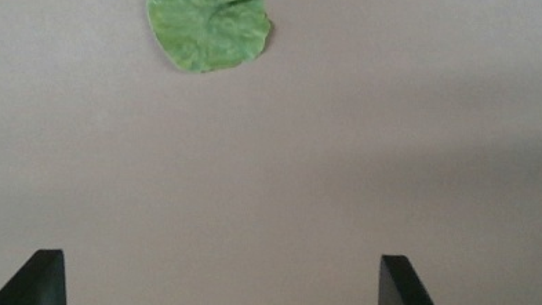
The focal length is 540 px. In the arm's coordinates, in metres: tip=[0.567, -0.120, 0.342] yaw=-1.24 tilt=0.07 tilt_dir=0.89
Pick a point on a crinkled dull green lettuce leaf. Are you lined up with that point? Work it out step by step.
Crinkled dull green lettuce leaf: at (207, 18)
Going straight down, the gripper lands at: (261, 134)
Error right in the image ≈ -0.049 m
Error up in the image ≈ 0.111 m
Image right, in the arm's axes = (cos(yaw), sin(yaw)) = (cos(-1.24), sin(-1.24)) = (0.325, -0.946)
Image up, in the arm's axes = (-sin(yaw), cos(yaw)) = (0.946, 0.325)
Move = error right × image right + error up × image up = -0.049 × (0.325, -0.946) + 0.111 × (0.946, 0.325) = (0.089, 0.082) m
Goal = tip + move = (0.567, -0.120) + (0.089, 0.082) = (0.656, -0.038) m
Distance to move = √(0.089² + 0.082²) = 0.121 m
Lined up (within 0.02 m)? 0.121 ≥ 0.02, so no
